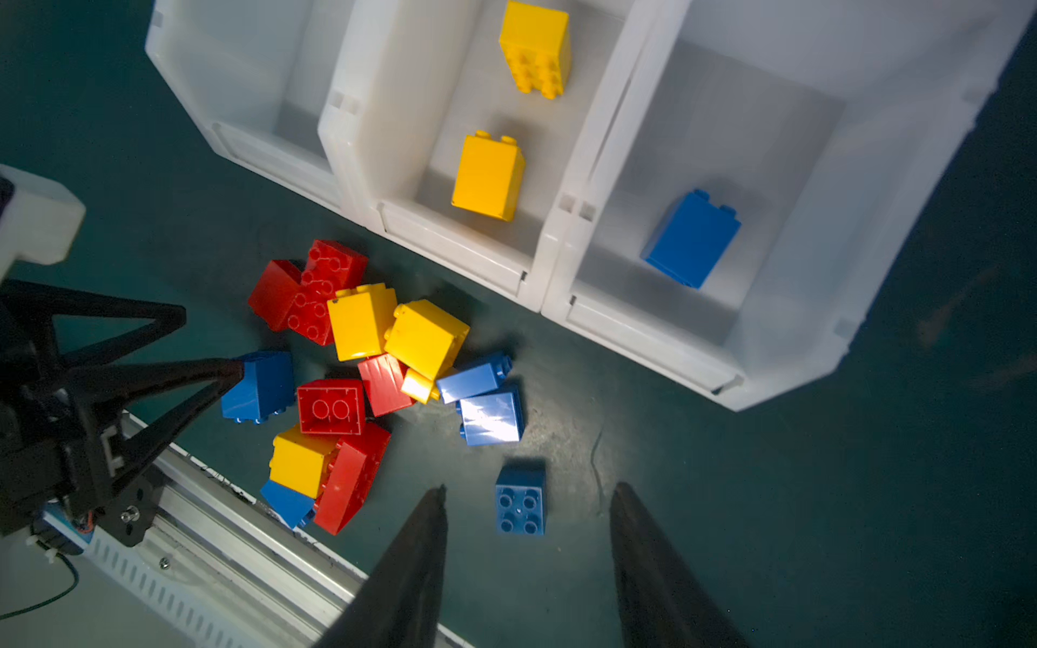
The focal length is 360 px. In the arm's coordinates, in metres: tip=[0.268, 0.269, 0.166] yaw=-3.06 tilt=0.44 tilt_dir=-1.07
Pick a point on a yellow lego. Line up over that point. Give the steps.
Yellow lego: pixel (491, 167)
Spot straight below the gripper: (558, 367)
Gap right in the image ≈ -0.037 m
Gap up in the image ≈ 0.116 m
Image right, in the arm's axes = (cos(yaw), sin(yaw)) = (cos(-3.06), sin(-3.06)) = (-0.997, -0.082)
Image up, in the arm's axes = (-sin(yaw), cos(yaw)) = (0.082, -0.997)
Move = gap right × image right + gap up × image up = -0.037 × (-0.997, -0.082) + 0.116 × (0.082, -0.997) = (0.046, -0.113) m
Target = tip + move = (0.268, 0.269) + (0.046, -0.113) = (0.314, 0.156) m
Distance to move = √(0.046² + (-0.113)²) = 0.122 m
Lined up already (within 0.02 m)? 0.122 ≥ 0.02, so no
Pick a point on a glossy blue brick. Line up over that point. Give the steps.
Glossy blue brick: pixel (480, 376)
Spot straight below the gripper: (558, 367)
Gap right in the image ≈ -0.046 m
Gap up in the image ≈ 0.000 m
Image right, in the arm's axes = (cos(yaw), sin(yaw)) = (cos(-3.06), sin(-3.06)) = (-0.997, -0.082)
Image up, in the arm's axes = (-sin(yaw), cos(yaw)) = (0.082, -0.997)
Move = gap right × image right + gap up × image up = -0.046 × (-0.997, -0.082) + 0.000 × (0.082, -0.997) = (0.046, 0.004) m
Target = tip + move = (0.268, 0.269) + (0.046, 0.004) = (0.314, 0.273) m
Distance to move = √(0.046² + 0.004²) = 0.046 m
Lined up already (within 0.02 m)? 0.046 ≥ 0.02, so no
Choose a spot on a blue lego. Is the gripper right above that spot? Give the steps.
Blue lego: pixel (697, 230)
Spot straight below the gripper: (558, 367)
Gap right in the image ≈ 0.075 m
Gap up in the image ≈ 0.079 m
Image right, in the arm's axes = (cos(yaw), sin(yaw)) = (cos(-3.06), sin(-3.06)) = (-0.997, -0.082)
Image up, in the arm's axes = (-sin(yaw), cos(yaw)) = (0.082, -0.997)
Move = gap right × image right + gap up × image up = 0.075 × (-0.997, -0.082) + 0.079 × (0.082, -0.997) = (-0.068, -0.085) m
Target = tip + move = (0.268, 0.269) + (-0.068, -0.085) = (0.200, 0.184) m
Distance to move = √((-0.068)² + (-0.085)²) = 0.109 m
Lined up (within 0.02 m)? 0.109 ≥ 0.02, so no
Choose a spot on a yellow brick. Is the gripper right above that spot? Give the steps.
Yellow brick: pixel (362, 309)
Spot straight below the gripper: (558, 367)
Gap right in the image ≈ -0.125 m
Gap up in the image ≈ 0.038 m
Image right, in the arm's axes = (cos(yaw), sin(yaw)) = (cos(-3.06), sin(-3.06)) = (-0.997, -0.082)
Image up, in the arm's axes = (-sin(yaw), cos(yaw)) = (0.082, -0.997)
Move = gap right × image right + gap up × image up = -0.125 × (-0.997, -0.082) + 0.038 × (0.082, -0.997) = (0.128, -0.028) m
Target = tip + move = (0.268, 0.269) + (0.128, -0.028) = (0.396, 0.241) m
Distance to move = √(0.128² + (-0.028)²) = 0.131 m
Lined up (within 0.02 m)? 0.131 ≥ 0.02, so no
